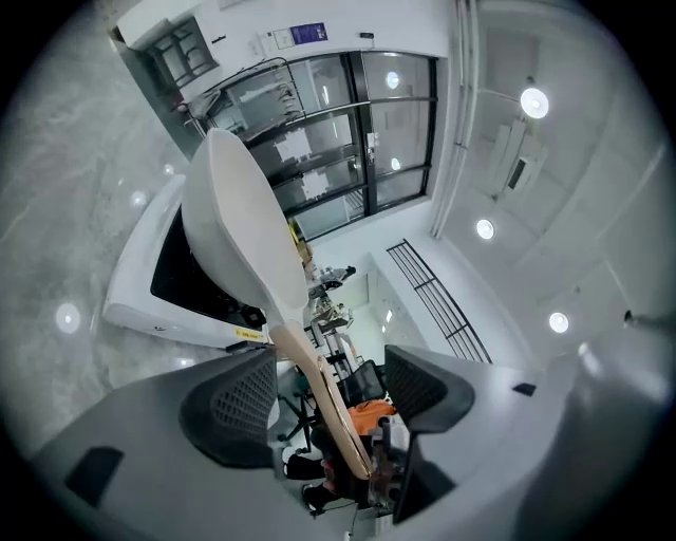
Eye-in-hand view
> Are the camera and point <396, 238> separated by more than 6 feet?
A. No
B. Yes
B.
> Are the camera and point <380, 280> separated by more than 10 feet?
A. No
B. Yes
B.
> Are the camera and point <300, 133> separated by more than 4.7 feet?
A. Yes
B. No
A.
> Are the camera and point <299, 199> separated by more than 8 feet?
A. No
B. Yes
B.
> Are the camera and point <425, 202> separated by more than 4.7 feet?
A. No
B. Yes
B.
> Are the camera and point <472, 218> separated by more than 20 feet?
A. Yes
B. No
B.
